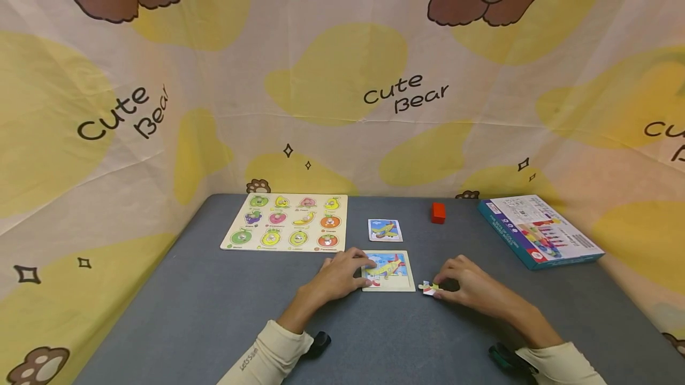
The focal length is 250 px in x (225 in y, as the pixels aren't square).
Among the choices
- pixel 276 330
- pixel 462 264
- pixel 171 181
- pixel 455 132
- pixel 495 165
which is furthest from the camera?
pixel 495 165

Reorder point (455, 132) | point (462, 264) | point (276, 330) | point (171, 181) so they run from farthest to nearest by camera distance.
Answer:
point (455, 132) > point (171, 181) > point (462, 264) > point (276, 330)

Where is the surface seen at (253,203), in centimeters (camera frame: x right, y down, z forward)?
(-27.3, 3.7, 74.2)

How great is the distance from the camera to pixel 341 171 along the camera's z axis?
0.72 m

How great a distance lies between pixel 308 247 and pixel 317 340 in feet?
0.77

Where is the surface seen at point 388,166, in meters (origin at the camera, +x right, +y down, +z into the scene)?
(0.119, -0.079, 0.709)

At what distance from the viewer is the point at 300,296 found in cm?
42.5

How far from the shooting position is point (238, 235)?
64.1 cm

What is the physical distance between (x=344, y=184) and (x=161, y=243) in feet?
1.55

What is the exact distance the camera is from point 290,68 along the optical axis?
1.762 ft

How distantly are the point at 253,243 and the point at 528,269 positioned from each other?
65.2cm

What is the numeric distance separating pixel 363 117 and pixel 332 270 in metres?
0.39

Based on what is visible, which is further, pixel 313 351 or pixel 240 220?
pixel 240 220

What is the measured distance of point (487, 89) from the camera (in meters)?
0.57

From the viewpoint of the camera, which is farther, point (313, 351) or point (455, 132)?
point (455, 132)

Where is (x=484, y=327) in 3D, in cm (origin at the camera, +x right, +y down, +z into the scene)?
(25.9, 28.1, 47.2)

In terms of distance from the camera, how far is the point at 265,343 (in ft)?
1.22

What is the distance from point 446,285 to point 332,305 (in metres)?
0.24

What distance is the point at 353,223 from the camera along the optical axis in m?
0.69

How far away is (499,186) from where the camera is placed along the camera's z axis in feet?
2.49

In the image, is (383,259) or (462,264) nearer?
(462,264)

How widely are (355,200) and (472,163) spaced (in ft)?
1.17

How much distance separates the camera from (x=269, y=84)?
22.19 inches
